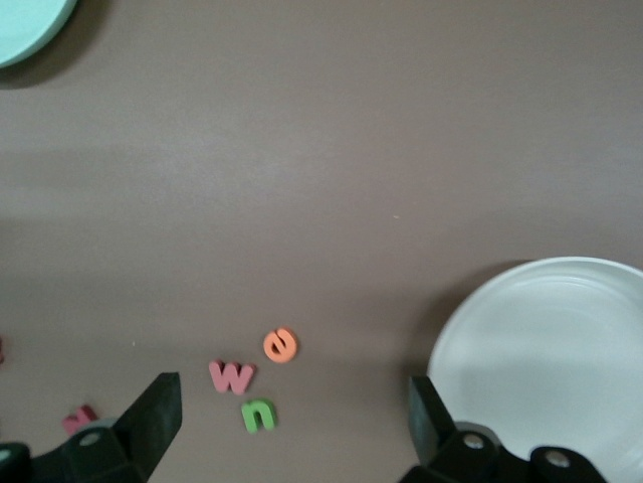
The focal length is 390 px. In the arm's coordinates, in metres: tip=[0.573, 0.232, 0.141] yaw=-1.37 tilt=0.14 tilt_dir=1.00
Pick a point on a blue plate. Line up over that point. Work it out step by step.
Blue plate: at (30, 22)
Going straight down, the gripper lands at: (327, 315)
Error right in the picture ≈ -0.236 m
Error up in the picture ≈ 0.239 m
Picture right, in the arm's axes = (cos(yaw), sin(yaw)) = (cos(-1.37), sin(-1.37)) = (0.199, -0.980)
Picture up, in the arm's axes = (-sin(yaw), cos(yaw)) = (0.980, 0.199)
Move = error right · picture right + error up · picture up = -0.236 · (0.199, -0.980) + 0.239 · (0.980, 0.199) = (0.187, 0.279) m
Target = tip + move = (0.573, 0.232) + (0.187, 0.279) = (0.760, 0.511) m
Length of the move = √(0.187² + 0.279²) = 0.336 m
Lined up before moving (within 0.02 m)? 0.336 ≥ 0.02, so no
